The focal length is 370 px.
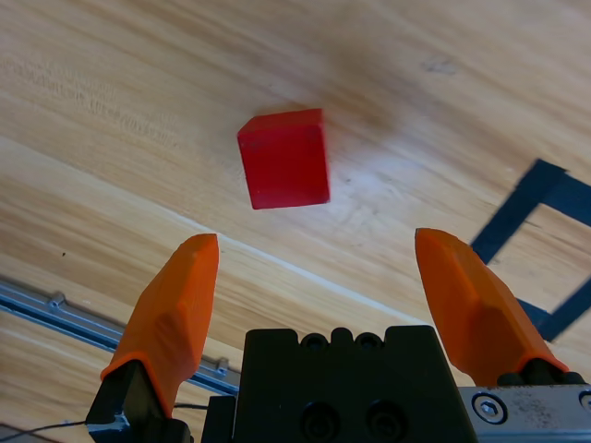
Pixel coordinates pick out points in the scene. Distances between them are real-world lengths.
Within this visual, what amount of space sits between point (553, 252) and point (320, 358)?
0.721ft

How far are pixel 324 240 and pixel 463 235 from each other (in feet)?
0.284

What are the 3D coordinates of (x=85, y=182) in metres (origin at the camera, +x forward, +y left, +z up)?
(0.230, 0.134, 0.027)

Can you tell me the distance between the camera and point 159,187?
0.747 ft

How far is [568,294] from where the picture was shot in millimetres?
239

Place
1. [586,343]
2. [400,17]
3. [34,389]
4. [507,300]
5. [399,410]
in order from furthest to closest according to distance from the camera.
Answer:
[34,389]
[586,343]
[400,17]
[507,300]
[399,410]

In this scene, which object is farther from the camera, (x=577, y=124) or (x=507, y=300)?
(x=577, y=124)

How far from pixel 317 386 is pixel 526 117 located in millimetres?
193

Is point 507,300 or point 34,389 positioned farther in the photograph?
point 34,389

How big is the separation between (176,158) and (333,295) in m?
0.138

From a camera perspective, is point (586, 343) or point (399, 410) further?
point (586, 343)

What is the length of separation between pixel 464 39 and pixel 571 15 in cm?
4.8

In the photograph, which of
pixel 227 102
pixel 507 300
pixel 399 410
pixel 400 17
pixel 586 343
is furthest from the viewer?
pixel 586 343

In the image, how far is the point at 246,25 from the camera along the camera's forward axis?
0.183 meters

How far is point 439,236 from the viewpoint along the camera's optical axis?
12.7cm

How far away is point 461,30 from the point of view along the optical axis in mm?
177

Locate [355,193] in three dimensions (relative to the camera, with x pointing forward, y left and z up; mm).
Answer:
(219, -37, 19)

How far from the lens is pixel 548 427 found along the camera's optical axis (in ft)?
0.217

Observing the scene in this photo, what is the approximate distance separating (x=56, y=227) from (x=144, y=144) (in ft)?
0.311

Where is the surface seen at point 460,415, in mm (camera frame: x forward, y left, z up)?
(62, -28, -33)

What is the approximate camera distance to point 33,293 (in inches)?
10.75

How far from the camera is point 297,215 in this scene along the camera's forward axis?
0.229 meters

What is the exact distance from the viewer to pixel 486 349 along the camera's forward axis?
0.098 m
